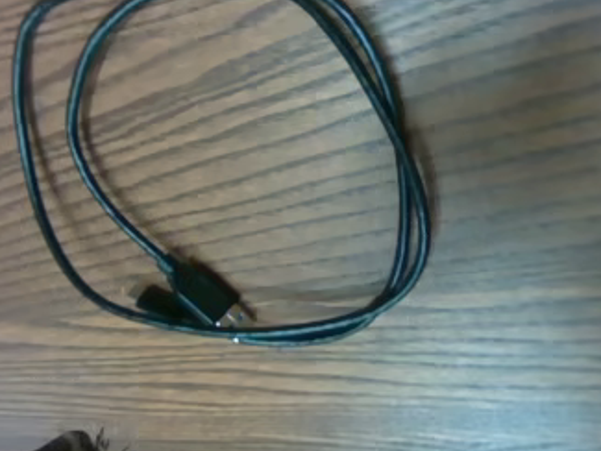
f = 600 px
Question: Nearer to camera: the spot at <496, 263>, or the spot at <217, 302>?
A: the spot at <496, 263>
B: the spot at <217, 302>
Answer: A

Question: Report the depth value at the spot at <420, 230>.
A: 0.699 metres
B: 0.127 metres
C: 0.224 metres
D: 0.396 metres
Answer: C

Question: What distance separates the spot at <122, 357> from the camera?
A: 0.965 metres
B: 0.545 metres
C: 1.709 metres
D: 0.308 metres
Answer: D

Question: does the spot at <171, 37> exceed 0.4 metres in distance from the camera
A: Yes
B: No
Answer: B

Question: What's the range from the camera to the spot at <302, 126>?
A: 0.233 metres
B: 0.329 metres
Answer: A

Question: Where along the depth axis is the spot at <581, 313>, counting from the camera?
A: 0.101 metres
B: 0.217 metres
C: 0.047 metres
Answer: B

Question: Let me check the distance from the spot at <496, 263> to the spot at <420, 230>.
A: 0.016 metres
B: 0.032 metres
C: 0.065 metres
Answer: B

